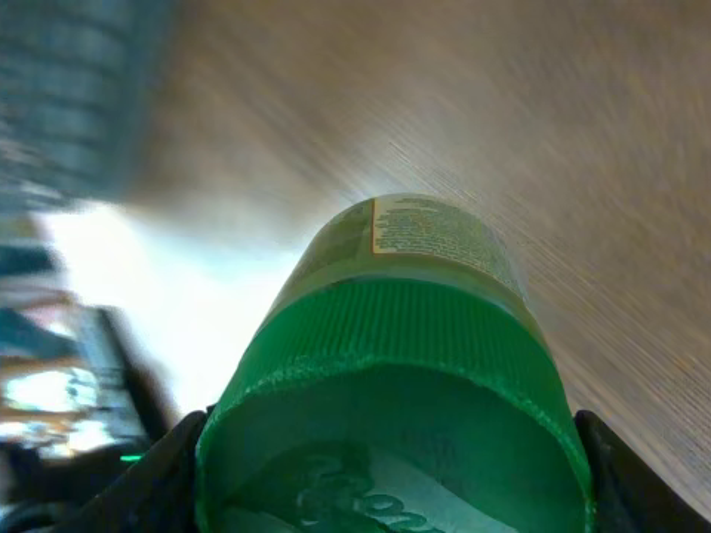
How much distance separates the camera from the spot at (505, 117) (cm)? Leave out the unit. 22.9
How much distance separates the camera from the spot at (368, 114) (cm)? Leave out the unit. 28.9
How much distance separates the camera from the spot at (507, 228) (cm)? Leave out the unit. 23.1
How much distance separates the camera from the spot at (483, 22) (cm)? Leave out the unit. 23.4
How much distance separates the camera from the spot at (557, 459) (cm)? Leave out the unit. 7.0
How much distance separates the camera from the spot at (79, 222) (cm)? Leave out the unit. 62.0
